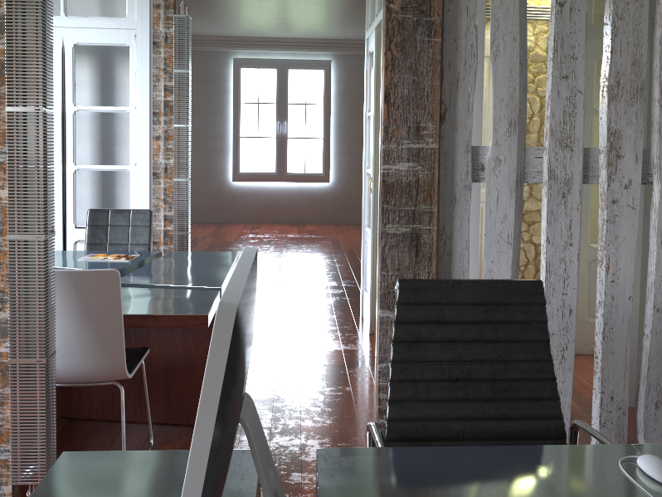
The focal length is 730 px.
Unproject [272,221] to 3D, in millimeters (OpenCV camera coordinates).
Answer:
(-960, -454, 12102)

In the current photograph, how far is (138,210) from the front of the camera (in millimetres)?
4919

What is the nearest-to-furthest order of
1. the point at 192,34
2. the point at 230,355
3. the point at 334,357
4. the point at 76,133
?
the point at 230,355 → the point at 334,357 → the point at 76,133 → the point at 192,34

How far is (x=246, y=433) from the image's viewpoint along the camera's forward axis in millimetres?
1084

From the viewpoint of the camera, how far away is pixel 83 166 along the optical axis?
5405 mm

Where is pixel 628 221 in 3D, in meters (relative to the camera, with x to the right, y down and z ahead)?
(0.97, -0.09, 2.39)

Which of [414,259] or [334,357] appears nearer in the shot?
[414,259]

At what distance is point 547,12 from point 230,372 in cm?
552

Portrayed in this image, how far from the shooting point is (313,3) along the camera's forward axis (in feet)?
27.9

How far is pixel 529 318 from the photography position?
81.1 inches

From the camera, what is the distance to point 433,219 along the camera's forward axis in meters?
2.31

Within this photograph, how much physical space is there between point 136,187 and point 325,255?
12.2 ft

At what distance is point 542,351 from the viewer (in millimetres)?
2059

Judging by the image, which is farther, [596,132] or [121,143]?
[596,132]

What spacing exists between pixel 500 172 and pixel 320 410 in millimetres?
1994

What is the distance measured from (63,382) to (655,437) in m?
2.18

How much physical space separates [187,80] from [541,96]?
2793mm

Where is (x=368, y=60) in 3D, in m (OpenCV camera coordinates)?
(0.29, -1.43, 5.51)

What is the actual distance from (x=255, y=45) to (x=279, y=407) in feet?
28.6

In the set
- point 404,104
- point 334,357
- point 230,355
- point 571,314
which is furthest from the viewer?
point 334,357

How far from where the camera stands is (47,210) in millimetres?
2376

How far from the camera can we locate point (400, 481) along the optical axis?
1503mm

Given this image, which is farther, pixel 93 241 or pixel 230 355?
pixel 93 241
